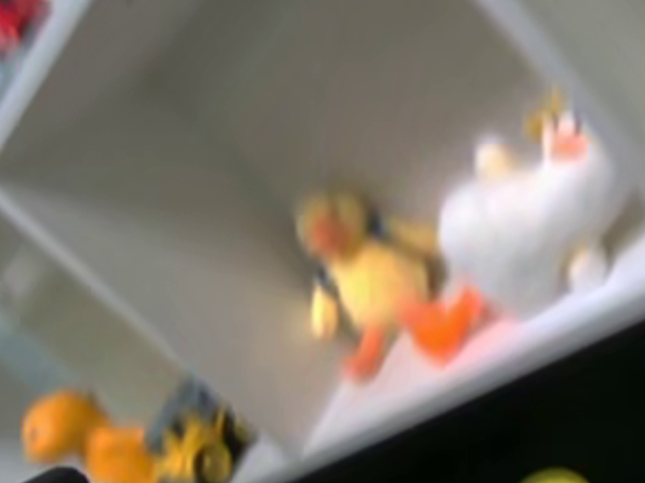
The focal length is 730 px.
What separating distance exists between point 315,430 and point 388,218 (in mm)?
162

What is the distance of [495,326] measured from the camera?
1.293 ft

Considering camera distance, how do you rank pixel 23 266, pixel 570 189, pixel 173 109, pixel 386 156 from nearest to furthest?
pixel 570 189 → pixel 386 156 → pixel 173 109 → pixel 23 266

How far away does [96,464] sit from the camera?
2.297 ft

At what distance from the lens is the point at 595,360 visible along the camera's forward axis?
0.459 m

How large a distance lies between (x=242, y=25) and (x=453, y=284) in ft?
0.747

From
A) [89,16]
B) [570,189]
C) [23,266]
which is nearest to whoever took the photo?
[570,189]

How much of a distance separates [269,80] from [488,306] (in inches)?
9.47

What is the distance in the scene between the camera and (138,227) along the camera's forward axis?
499 millimetres

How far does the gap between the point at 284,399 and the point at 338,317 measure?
7.3 cm

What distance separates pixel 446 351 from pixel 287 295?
6.48 inches

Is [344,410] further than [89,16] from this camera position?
Yes

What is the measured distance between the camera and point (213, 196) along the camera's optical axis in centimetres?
54.5

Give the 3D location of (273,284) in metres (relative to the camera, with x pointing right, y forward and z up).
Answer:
(-0.033, 0.540, -0.032)

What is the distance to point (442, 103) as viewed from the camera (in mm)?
483

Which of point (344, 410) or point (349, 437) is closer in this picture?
point (349, 437)

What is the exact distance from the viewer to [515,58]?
0.448 m

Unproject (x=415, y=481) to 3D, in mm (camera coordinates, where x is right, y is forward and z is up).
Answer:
(70, 534, -180)

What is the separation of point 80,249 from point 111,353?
1.146ft

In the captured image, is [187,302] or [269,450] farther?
[269,450]

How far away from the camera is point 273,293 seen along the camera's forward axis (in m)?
0.537

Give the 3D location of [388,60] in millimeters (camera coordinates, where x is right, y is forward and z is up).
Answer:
(46, 483, 119)

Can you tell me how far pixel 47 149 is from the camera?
490 millimetres
